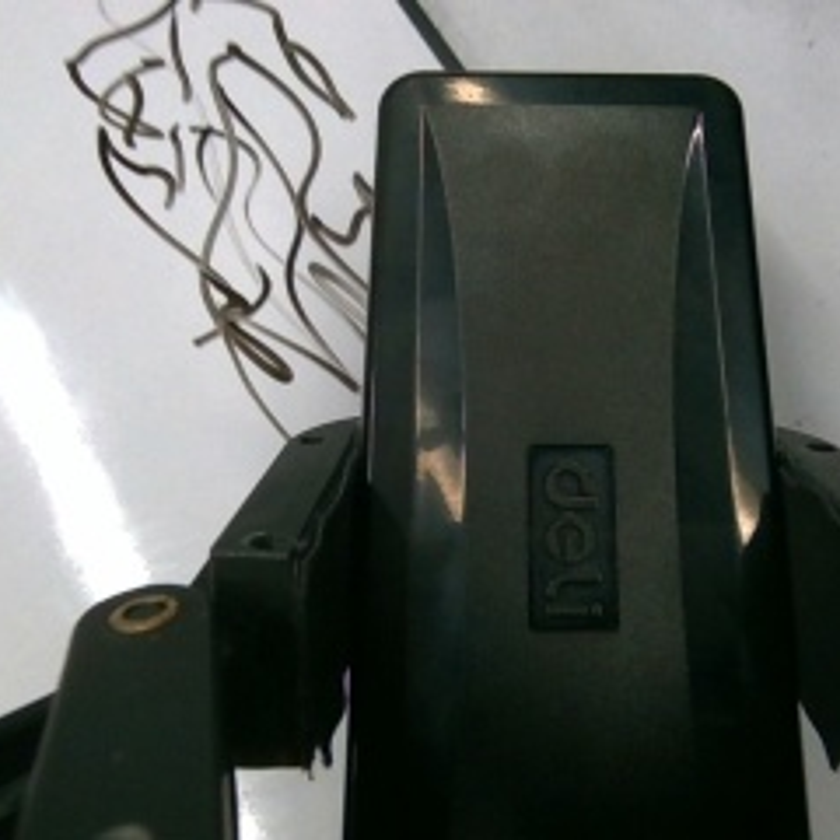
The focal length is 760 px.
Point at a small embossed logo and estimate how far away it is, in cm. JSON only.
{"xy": [575, 565], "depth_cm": 7.5}
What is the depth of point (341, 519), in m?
0.074
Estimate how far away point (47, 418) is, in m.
0.129
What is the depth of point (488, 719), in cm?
7.1
